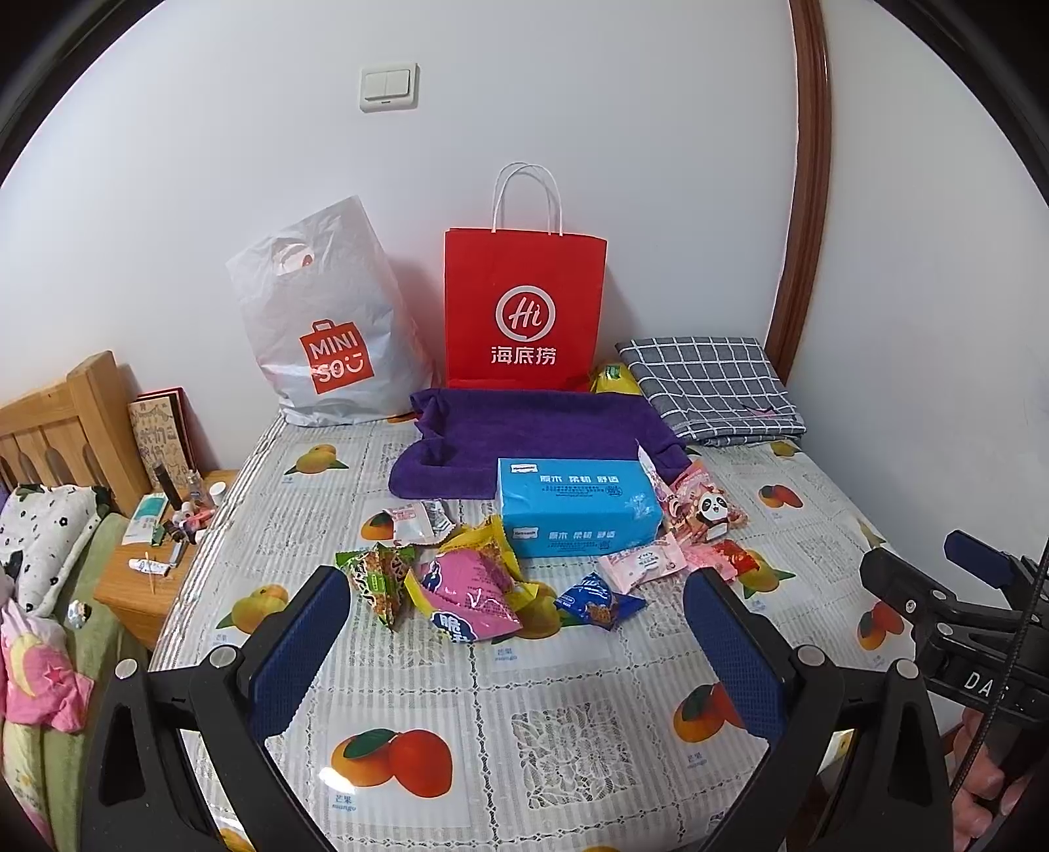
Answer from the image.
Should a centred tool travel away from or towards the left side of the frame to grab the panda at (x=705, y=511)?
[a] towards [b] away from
b

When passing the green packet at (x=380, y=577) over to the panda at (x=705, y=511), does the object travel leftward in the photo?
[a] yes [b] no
b

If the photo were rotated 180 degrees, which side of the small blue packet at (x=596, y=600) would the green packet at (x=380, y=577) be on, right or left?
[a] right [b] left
a

